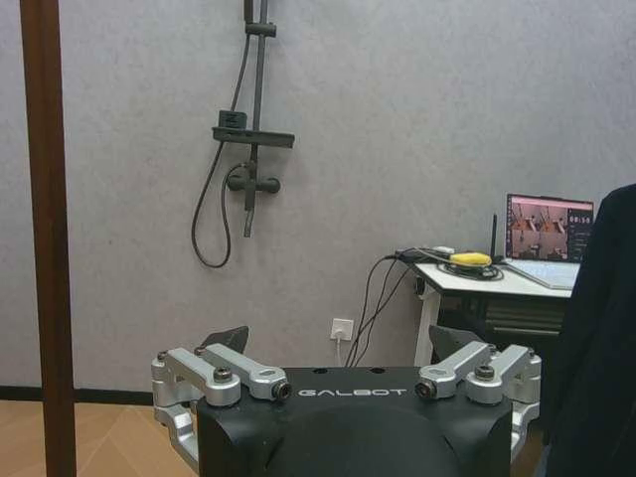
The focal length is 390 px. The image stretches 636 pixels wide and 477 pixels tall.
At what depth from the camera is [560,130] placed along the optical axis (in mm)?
1494

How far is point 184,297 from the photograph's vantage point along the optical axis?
5.037 ft

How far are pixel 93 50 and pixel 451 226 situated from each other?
1.458 metres

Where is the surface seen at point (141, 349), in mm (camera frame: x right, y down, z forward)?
(-715, 423, 1564)

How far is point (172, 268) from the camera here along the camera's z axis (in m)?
1.511

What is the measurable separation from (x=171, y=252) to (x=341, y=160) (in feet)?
2.420

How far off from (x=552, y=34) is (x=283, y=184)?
1133mm

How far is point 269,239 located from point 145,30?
857mm

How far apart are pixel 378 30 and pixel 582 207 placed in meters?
0.971

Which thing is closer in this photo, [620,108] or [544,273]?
[544,273]

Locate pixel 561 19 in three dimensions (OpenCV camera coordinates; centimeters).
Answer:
(88.6, -82.3, 141.8)

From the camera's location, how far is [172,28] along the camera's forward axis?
1.357m

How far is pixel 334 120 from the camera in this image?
1443 millimetres

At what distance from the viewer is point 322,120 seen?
56.74 inches

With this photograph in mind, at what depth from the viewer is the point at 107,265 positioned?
1.496 meters

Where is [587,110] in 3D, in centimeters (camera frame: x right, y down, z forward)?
(102.7, -51.1, 148.5)

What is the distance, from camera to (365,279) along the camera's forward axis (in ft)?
5.125

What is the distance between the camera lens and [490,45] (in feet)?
4.667

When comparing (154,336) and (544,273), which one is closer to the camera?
(544,273)

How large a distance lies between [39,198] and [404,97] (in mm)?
1206
